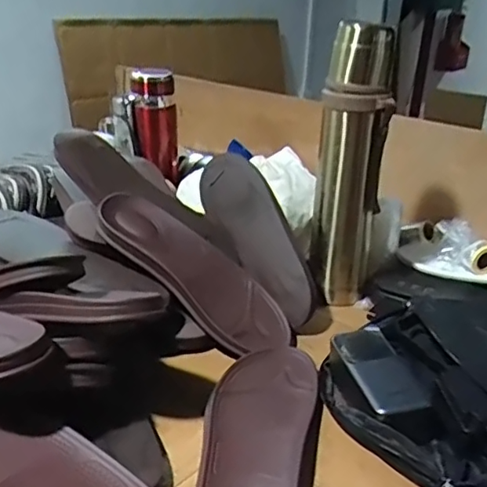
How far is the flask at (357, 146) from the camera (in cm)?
68.4
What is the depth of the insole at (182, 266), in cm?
65.1
